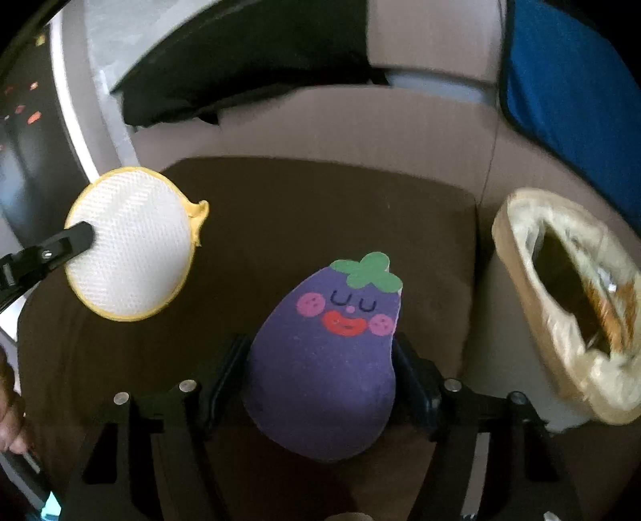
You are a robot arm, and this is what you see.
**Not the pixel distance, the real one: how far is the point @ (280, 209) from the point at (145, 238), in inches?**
5.7 inches.

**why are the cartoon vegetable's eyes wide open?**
they aren't, its eyes are drawn closed.

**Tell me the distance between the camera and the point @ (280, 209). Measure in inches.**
10.0 inches.

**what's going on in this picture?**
a dark two-fingered gripper is over a brown surface with a smiling cartoon vegetable cutout and a round white pad on it, with a lined bag or basket off to the right.

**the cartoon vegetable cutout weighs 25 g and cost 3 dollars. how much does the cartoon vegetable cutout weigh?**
it weighs 25 g.

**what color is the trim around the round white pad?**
yellow

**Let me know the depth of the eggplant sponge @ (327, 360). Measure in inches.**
3.7 inches.

